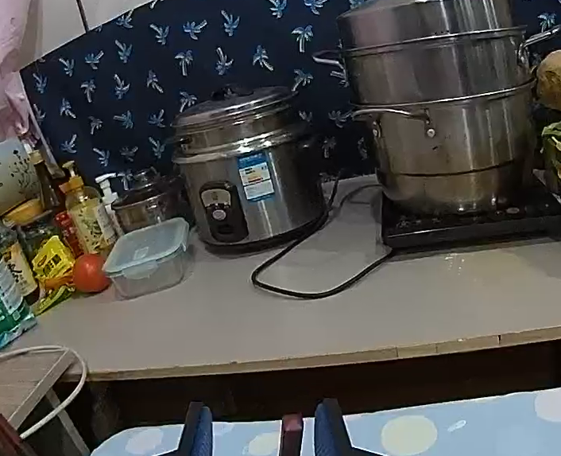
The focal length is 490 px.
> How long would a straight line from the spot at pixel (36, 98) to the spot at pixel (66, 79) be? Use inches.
4.5 inches
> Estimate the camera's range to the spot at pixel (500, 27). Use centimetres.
58.8 centimetres
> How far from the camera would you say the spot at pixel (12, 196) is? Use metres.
1.069 metres
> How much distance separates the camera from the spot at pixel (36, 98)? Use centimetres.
115.6 centimetres
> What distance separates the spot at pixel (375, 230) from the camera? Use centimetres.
83.3 centimetres
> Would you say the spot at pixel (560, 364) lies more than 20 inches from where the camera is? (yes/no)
Yes
